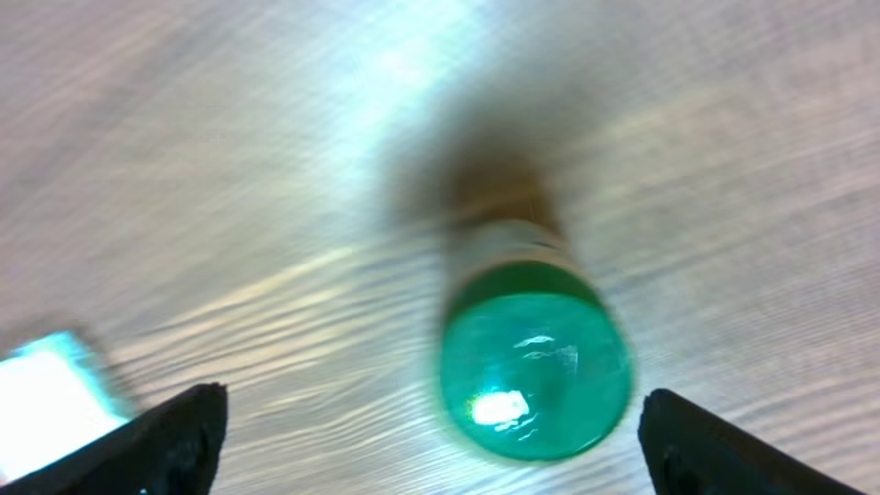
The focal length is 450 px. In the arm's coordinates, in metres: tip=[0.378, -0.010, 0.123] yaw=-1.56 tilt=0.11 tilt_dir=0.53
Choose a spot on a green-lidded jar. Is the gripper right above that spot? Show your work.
Green-lidded jar: pixel (536, 376)
Where the gripper would land: (452, 231)
Gap right in the image ≈ 0.029 m
Gap up in the image ≈ -0.020 m
Image right, in the arm's axes = (cos(yaw), sin(yaw)) = (cos(-1.56), sin(-1.56)) = (0.011, -1.000)
Image up, in the arm's axes = (-sin(yaw), cos(yaw)) = (1.000, 0.011)
Move = gap right × image right + gap up × image up = 0.029 × (0.011, -1.000) + (-0.020) × (1.000, 0.011) = (-0.020, -0.029) m
New position = tip + move = (0.378, -0.010) + (-0.020, -0.029) = (0.358, -0.039) m
Length of the move = √((-0.020)² + (-0.029)²) = 0.035 m
Lined up (within 0.02 m)? 0.035 ≥ 0.02, so no
